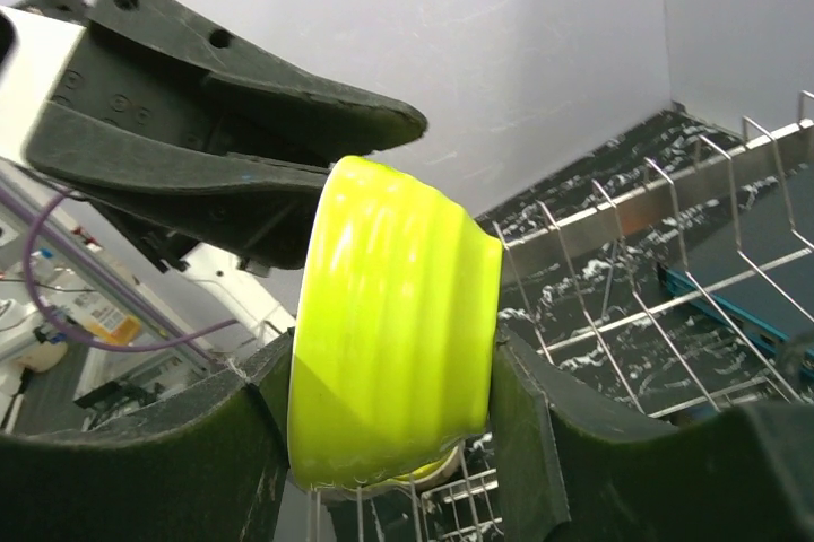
need width of the lime-yellow round bowl at x=400, y=273
Round it. Tell me briefly.
The real width of the lime-yellow round bowl at x=400, y=273 is roughly 0.05 metres.

how big is the lime-yellow round bowl at x=400, y=273 lengthwise
Round it. Tell me briefly.
The actual length of the lime-yellow round bowl at x=400, y=273 is close to 0.08 metres.

How far does the camera sit from the lime-yellow round bowl at x=400, y=273? Round it. Tell me briefly.
In this image, the depth of the lime-yellow round bowl at x=400, y=273 is roughly 0.11 metres.

